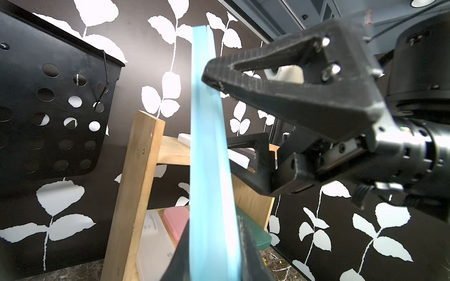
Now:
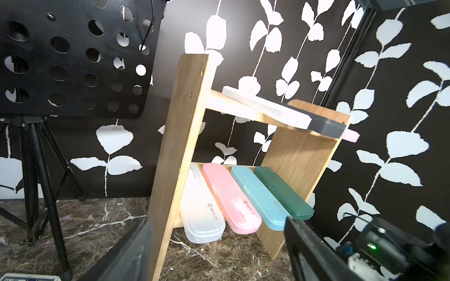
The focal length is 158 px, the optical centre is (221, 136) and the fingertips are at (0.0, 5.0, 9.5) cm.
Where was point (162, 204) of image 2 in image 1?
[117, 265]
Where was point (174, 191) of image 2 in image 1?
[128, 248]
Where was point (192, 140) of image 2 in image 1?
[145, 194]
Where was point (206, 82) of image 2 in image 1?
[155, 141]
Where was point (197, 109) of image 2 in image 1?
[148, 165]
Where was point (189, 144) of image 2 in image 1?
[143, 198]
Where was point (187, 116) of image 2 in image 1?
[140, 171]
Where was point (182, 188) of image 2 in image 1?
[137, 243]
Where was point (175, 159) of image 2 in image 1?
[129, 213]
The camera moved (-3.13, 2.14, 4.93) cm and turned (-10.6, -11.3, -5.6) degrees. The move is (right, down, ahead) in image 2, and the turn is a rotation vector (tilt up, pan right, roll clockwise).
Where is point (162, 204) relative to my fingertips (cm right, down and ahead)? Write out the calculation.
In image 1: (117, 265)
Lens distortion: small
Corrected for the turn = (117, 265) rotated by (10.6, 11.3, 5.6) degrees = (157, 206)
Parallax in x = 157 - 162 = -5 px, too small to triangulate
Depth by eye: about 32.1 cm
Right of the camera: about -11.8 cm
Down from the camera: about 13.0 cm
Offset = (right, down, depth) - fingertips = (-11.8, 13.0, 32.1) - (0.0, 5.0, 9.5) = (-11.8, 8.0, 22.6) cm
Between the fingers? no
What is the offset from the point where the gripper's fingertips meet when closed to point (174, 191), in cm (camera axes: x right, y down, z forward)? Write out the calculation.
In image 1: (128, 248)
Lens distortion: small
Corrected for the turn = (128, 248) rotated by (10.6, 11.3, 5.6) degrees = (165, 195)
Parallax in x = 165 - 174 = -9 px, too small to triangulate
Depth by eye: about 26.0 cm
Right of the camera: about -7.7 cm
Down from the camera: about 8.5 cm
Offset = (right, down, depth) - fingertips = (-7.7, 8.5, 26.0) - (0.0, 5.0, 9.5) = (-7.7, 3.5, 16.5) cm
Between the fingers? no
